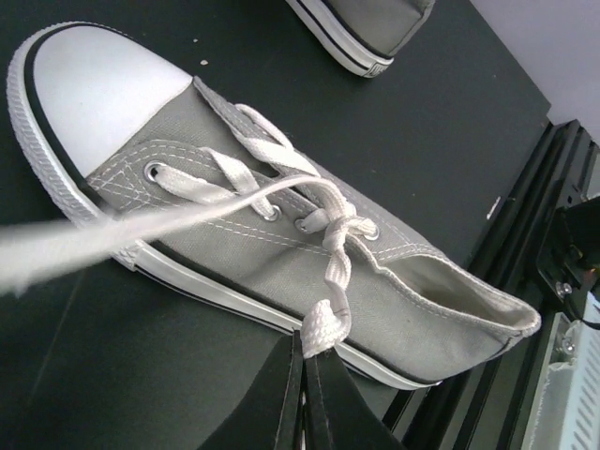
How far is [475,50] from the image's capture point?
0.48m

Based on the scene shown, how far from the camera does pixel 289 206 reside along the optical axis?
0.510ft

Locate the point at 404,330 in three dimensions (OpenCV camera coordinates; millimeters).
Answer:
(49, 49, 175)

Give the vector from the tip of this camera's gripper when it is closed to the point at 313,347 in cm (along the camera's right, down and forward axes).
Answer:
(0.2, -0.7, -1.5)

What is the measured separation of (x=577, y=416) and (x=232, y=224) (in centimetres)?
30.7

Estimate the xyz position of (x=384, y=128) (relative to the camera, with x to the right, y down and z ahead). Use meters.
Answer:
(0.069, -0.081, 0.303)

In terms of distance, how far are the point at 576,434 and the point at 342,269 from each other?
0.27 meters

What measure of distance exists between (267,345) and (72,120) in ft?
0.42

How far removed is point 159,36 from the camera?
22.0cm

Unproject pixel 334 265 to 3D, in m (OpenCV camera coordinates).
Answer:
(0.012, 0.014, 0.133)

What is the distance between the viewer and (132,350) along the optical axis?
150 mm

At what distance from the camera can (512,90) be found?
0.49 meters

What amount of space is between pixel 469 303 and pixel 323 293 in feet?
0.24

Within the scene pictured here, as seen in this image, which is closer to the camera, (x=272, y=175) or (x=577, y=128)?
(x=272, y=175)

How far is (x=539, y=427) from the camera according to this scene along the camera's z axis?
9.91 inches

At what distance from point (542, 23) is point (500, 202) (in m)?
0.35

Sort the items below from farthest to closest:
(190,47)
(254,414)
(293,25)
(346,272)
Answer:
(293,25), (190,47), (346,272), (254,414)

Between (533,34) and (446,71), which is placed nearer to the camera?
(446,71)

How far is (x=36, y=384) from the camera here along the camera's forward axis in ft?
0.43

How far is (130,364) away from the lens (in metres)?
0.15

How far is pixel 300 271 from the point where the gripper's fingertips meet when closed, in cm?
7.2

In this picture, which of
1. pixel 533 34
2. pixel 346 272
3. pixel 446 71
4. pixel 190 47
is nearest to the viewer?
pixel 346 272

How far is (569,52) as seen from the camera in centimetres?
52.2

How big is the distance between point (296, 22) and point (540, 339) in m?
0.33

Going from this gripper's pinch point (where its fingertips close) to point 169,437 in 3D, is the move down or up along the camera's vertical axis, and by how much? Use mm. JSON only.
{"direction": "down", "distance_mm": 51}

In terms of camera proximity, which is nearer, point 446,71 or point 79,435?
point 79,435

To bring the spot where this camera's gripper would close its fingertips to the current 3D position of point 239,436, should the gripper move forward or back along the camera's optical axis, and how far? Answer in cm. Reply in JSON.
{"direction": "back", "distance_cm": 4.5}
